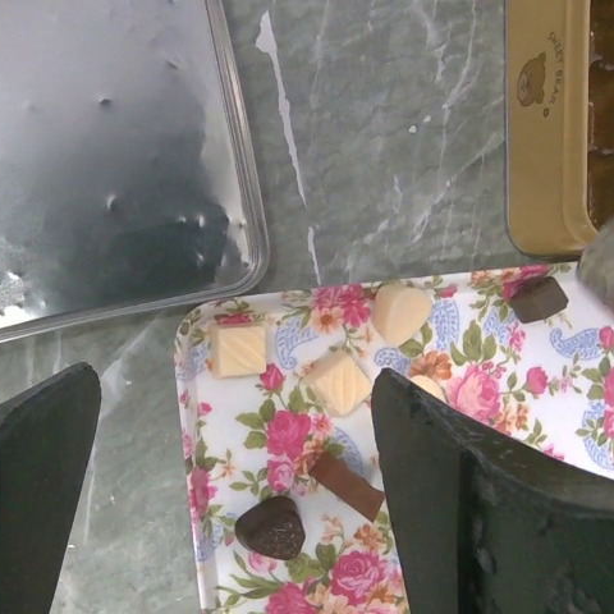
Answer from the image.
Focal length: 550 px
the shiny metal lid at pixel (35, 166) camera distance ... 26.1 centimetres
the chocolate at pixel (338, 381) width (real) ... 2.8 centimetres
